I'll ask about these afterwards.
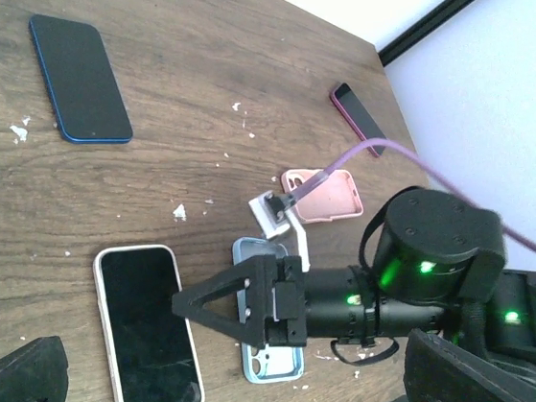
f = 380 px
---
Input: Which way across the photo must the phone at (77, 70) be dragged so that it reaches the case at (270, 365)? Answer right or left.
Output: Right
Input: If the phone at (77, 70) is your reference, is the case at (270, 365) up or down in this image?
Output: Down
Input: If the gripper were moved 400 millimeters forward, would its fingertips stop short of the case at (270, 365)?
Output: No
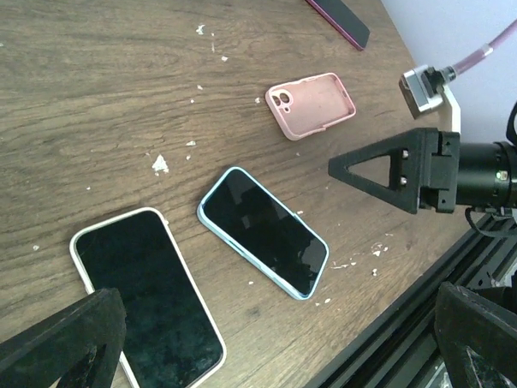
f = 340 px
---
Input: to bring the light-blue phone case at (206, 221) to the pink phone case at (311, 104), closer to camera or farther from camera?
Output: Farther
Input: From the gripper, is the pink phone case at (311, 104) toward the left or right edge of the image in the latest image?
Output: Right
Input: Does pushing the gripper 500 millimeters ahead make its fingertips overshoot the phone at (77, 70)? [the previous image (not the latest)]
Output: Yes
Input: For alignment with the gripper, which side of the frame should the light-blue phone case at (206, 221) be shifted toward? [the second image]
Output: Right
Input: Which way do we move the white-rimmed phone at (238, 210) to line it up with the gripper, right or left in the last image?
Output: Right
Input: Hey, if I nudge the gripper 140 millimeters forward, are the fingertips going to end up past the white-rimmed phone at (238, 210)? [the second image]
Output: No
